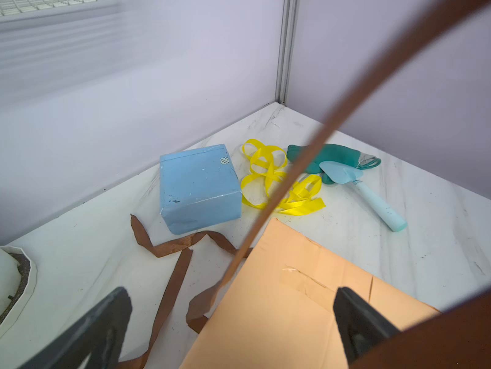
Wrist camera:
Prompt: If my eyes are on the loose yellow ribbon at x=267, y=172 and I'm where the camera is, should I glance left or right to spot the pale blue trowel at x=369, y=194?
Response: right

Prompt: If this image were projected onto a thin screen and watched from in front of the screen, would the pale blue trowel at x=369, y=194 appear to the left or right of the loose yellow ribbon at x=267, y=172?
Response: right

